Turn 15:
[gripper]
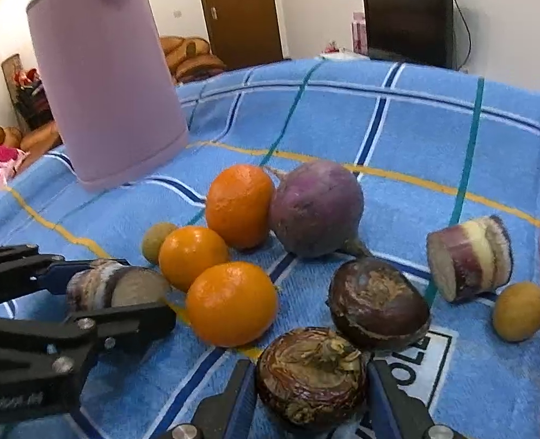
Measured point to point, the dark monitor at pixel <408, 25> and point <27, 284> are 192.5 cm apart.
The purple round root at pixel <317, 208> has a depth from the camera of 15.3 cm.
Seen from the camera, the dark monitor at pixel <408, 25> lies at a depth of 148.1 cm.
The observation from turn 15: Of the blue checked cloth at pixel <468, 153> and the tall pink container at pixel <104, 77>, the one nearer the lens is the blue checked cloth.
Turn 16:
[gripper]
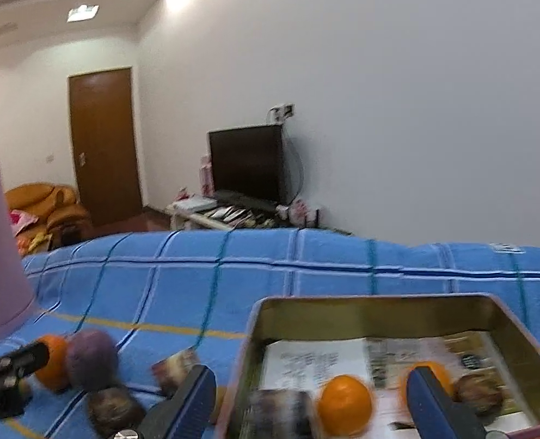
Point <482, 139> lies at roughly 102.0 cm from the camera.
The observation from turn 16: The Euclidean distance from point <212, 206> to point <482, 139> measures 172.8 cm.
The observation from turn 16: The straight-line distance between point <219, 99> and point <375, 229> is 159.4 cm.
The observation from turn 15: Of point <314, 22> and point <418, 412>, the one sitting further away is point <314, 22>.
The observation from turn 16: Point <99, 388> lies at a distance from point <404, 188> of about 135.6 cm.
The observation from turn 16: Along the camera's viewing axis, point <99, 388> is 21.4 cm out.
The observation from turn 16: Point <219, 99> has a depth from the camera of 242.5 cm.
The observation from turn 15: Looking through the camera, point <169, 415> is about 12.0 cm away.
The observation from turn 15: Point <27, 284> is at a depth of 14.9 cm.
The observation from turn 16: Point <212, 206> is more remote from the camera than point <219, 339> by 200.8 cm.
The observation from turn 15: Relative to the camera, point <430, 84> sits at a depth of 24.6 cm.
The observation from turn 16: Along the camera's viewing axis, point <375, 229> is 150.0 cm out.
